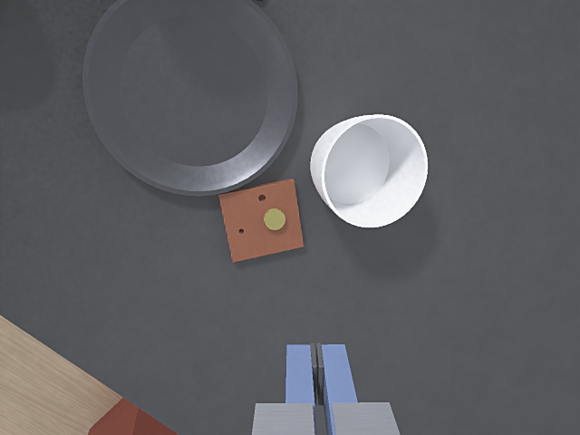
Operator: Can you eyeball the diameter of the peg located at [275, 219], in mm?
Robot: 21
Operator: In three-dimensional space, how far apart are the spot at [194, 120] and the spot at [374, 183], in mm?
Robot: 195
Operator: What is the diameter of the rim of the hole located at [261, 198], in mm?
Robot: 7
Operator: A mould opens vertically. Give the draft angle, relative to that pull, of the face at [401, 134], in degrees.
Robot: 5
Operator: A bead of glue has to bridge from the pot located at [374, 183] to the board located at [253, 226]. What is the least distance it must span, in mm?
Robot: 19
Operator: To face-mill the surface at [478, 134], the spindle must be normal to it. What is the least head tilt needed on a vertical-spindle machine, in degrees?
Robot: 0
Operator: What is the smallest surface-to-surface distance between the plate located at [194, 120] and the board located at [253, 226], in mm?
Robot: 6
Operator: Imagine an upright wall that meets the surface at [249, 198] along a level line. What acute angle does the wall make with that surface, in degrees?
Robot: 90
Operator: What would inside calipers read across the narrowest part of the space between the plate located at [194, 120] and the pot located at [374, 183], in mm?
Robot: 28
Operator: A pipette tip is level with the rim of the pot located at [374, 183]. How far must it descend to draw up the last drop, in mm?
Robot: 60
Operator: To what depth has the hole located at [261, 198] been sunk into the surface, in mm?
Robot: 6
